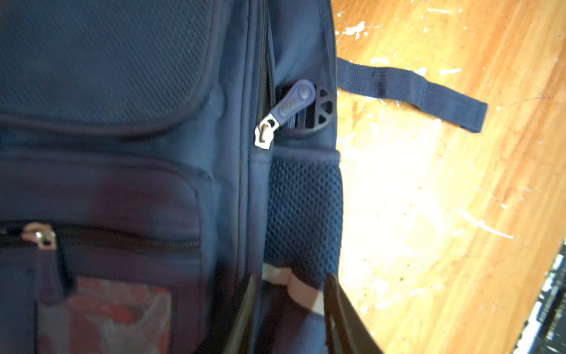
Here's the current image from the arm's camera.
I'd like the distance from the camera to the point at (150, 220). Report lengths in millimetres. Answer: I'd estimate 97 millimetres.
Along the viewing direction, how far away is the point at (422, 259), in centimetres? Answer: Approximately 17.0 centimetres.
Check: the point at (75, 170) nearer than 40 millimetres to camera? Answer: Nope
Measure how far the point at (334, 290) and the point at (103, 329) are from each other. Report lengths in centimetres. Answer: Around 12.0 centimetres.
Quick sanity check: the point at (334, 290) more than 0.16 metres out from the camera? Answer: Nope
